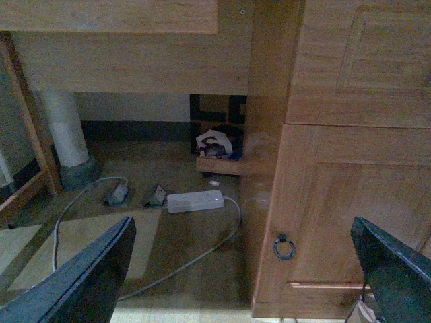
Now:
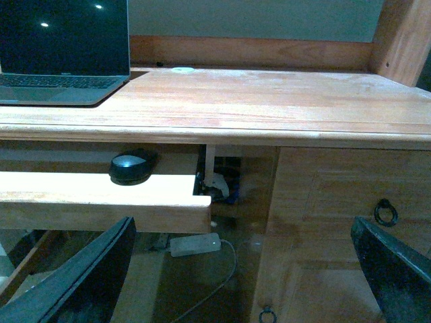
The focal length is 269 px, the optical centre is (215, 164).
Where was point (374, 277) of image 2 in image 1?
on the gripper
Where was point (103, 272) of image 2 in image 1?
on the gripper
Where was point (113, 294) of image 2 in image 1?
on the gripper
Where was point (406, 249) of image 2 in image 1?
on the gripper
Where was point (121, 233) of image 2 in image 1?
on the gripper
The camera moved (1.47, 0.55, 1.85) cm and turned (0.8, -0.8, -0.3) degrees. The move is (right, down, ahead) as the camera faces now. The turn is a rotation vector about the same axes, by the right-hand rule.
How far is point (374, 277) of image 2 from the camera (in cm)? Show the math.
Same point in image 1: it moves with the camera, so can't triangulate
Estimated depth ≈ 8.8 cm
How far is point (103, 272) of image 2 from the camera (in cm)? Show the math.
Same point in image 1: it moves with the camera, so can't triangulate
Estimated depth ≈ 7.9 cm
